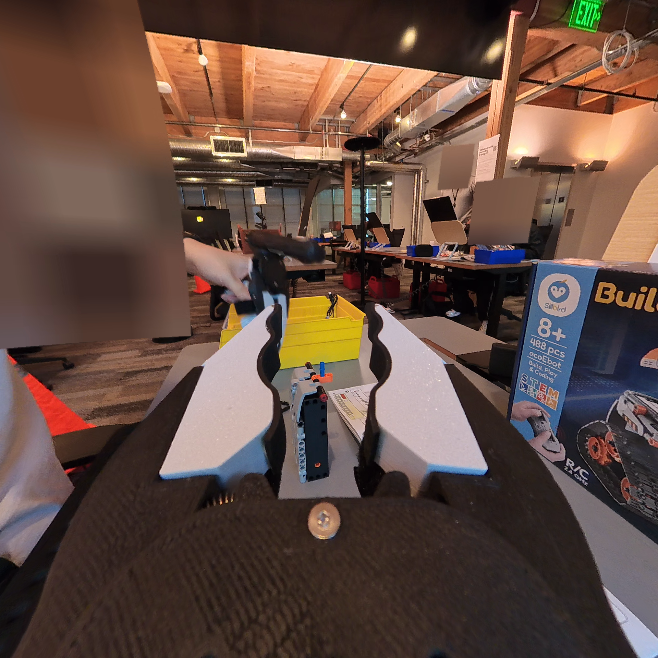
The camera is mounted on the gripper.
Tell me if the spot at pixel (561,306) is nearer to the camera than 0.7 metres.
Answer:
yes
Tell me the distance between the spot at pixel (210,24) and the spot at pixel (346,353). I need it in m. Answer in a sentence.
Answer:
The distance is about 2.91 metres.
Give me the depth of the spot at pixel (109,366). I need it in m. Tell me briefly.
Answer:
Somewhere near 2.23 metres.
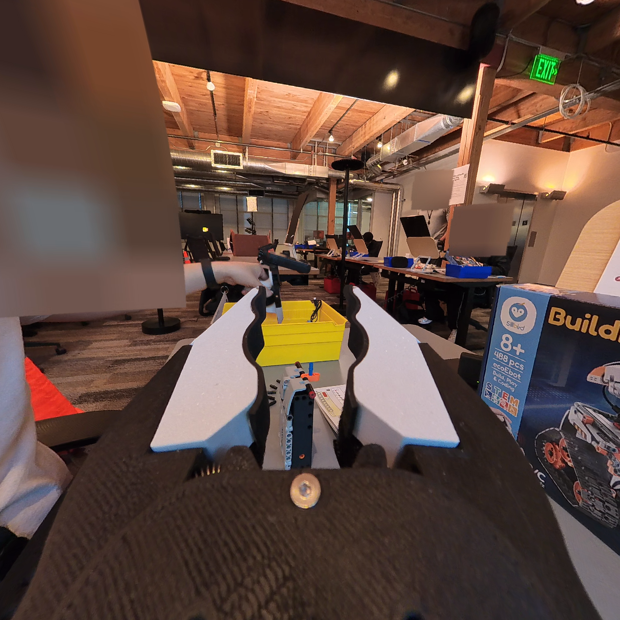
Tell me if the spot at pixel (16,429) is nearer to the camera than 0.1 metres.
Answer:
no
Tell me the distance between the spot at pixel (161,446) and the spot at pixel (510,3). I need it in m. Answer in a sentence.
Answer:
The distance is about 4.51 metres.
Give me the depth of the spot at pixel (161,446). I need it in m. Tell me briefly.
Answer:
Somewhere near 0.06 metres.
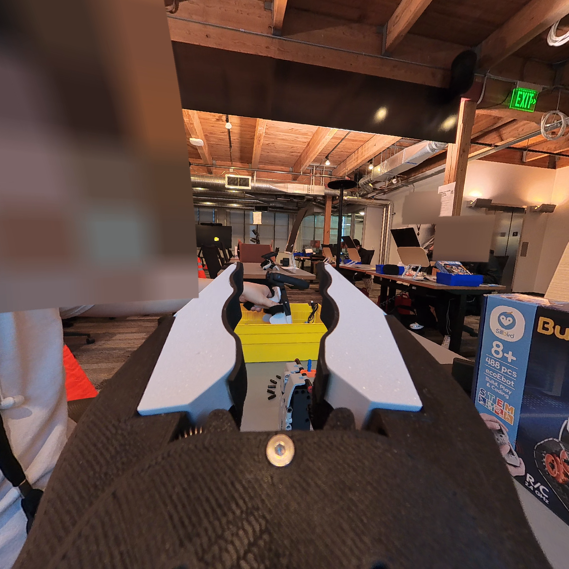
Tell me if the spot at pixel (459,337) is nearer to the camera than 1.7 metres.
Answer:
no
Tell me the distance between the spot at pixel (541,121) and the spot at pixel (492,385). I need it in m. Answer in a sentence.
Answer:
The distance is about 5.02 metres.
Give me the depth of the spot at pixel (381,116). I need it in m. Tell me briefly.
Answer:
Somewhere near 2.80 metres.
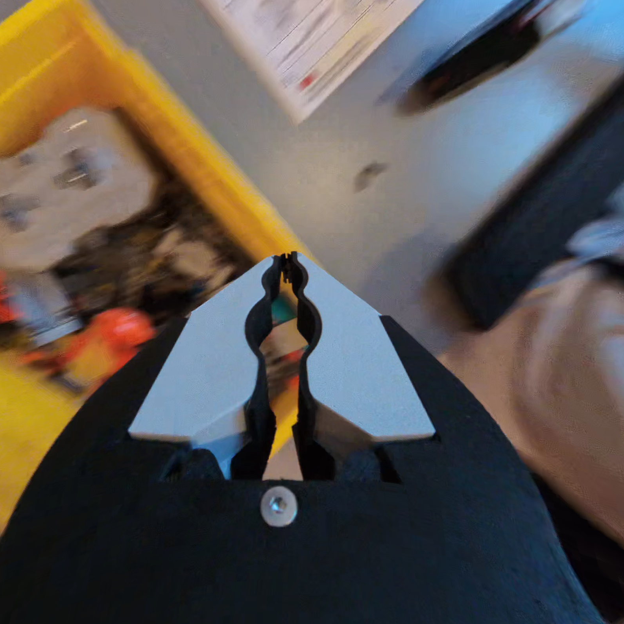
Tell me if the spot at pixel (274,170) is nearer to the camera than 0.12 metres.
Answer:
no
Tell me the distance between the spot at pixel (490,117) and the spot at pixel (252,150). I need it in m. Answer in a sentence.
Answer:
The distance is about 0.26 metres.
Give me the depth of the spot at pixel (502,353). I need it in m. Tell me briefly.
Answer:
Somewhere near 0.46 metres.
